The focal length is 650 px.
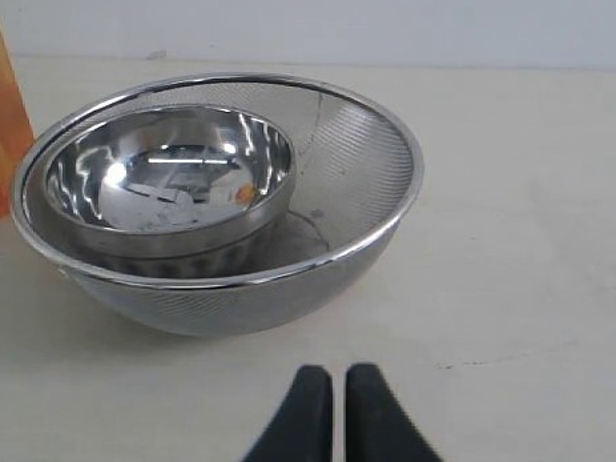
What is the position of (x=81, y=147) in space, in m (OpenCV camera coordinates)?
(-0.130, -0.048, 0.390)

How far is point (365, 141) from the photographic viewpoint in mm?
417

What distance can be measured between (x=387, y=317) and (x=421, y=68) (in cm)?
36.6

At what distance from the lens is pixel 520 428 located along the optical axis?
0.308 m

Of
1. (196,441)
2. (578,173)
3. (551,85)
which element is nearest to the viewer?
(196,441)

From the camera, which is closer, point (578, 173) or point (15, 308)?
point (15, 308)

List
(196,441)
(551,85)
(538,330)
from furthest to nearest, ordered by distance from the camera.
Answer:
(551,85), (538,330), (196,441)

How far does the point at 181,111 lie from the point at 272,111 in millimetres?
66

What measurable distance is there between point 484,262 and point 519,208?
0.071 meters

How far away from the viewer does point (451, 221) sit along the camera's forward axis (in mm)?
447

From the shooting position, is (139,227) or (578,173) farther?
(578,173)

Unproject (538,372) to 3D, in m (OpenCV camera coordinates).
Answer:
(0.120, 0.073, 0.336)

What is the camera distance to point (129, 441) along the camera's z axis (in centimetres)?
31.3

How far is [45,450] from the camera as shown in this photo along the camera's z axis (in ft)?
1.021

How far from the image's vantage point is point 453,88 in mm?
622

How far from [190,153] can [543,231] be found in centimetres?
23.7

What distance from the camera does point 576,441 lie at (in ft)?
0.986

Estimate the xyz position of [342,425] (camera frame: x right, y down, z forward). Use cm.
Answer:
(0.5, 3.0, 10.1)

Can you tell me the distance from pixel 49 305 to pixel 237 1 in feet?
1.227

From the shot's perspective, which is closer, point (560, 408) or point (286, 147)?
point (560, 408)

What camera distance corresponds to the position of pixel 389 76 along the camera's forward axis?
649 mm

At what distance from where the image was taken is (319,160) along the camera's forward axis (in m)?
0.445

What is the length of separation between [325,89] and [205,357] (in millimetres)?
198
